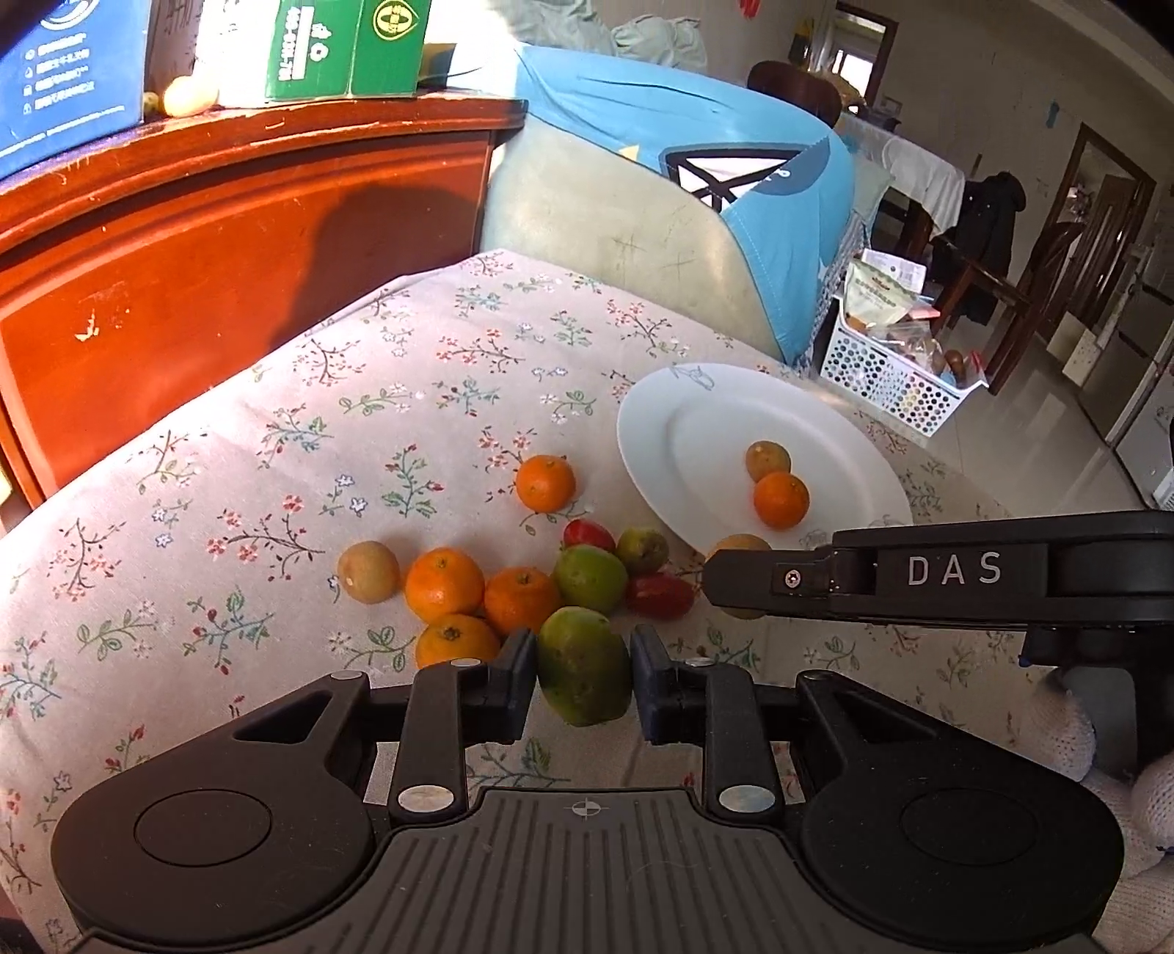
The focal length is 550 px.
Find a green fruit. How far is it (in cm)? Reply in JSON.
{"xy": [585, 667], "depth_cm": 12.9}
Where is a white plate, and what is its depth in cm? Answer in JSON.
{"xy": [687, 425], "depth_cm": 34.9}
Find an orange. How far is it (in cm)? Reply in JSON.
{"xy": [442, 584], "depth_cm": 20.9}
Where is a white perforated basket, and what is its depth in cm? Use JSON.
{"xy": [862, 365], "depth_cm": 119.4}
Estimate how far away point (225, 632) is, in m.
0.189
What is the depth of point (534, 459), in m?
0.274
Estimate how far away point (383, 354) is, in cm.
34.9
